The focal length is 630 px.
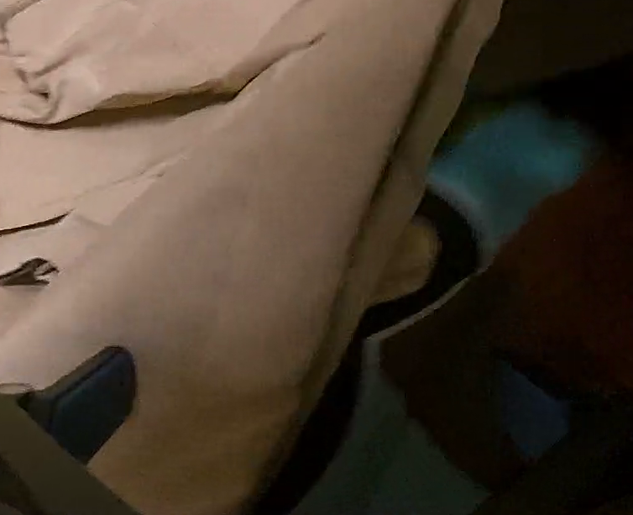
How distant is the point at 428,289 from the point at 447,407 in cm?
5.1

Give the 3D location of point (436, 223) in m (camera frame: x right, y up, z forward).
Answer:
(0.050, 0.014, 0.257)

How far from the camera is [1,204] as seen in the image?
308 mm

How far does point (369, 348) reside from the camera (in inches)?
9.07

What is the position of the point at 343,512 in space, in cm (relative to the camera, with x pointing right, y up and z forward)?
(0.9, -8.5, 19.6)

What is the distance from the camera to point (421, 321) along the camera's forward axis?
0.233 m

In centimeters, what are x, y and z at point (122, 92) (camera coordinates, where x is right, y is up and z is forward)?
(-10.3, 8.6, 31.2)

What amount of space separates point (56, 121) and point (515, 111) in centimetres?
24.6

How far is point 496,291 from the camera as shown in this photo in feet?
0.756

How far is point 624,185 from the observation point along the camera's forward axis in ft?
0.783

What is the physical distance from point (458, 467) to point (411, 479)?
1.6 cm

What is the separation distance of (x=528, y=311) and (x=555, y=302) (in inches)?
0.42

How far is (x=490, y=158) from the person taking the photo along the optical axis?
0.269 m

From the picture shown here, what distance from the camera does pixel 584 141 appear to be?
259mm

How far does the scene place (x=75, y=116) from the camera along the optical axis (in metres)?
0.336

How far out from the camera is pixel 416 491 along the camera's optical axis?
0.640ft
